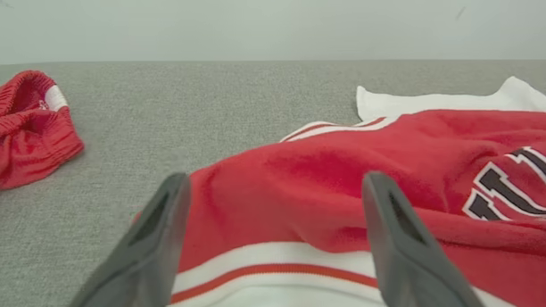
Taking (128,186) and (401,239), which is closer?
(401,239)

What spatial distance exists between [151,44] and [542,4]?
50.4 cm

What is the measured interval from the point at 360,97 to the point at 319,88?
0.040 m

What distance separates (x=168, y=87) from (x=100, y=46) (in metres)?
0.260

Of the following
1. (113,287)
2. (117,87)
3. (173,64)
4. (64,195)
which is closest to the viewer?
(113,287)

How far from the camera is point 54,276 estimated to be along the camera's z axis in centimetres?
18.8

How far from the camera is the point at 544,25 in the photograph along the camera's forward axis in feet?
1.874

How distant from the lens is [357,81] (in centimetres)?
35.0

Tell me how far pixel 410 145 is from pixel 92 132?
196 millimetres

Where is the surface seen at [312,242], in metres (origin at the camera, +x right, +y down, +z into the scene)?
(0.014, 0.033, 0.162)

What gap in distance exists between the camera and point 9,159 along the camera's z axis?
0.230 m

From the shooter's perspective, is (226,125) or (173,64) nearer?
(226,125)

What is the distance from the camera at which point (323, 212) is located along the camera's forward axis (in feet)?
0.503

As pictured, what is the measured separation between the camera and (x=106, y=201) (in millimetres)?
224

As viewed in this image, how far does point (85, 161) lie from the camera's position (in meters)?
0.251

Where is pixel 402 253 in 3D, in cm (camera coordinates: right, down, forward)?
(2.4, 1.8, 8.1)

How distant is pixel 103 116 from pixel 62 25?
29.6cm

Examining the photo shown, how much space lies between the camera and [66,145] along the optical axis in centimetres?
24.3

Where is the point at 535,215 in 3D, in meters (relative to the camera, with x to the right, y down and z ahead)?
(0.106, 0.025, 0.178)

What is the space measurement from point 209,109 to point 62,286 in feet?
0.506

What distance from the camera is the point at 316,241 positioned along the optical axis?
6.33 inches

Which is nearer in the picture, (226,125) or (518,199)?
(518,199)

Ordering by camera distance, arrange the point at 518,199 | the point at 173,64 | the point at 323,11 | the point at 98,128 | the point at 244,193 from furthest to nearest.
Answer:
the point at 323,11 > the point at 173,64 > the point at 98,128 > the point at 518,199 > the point at 244,193
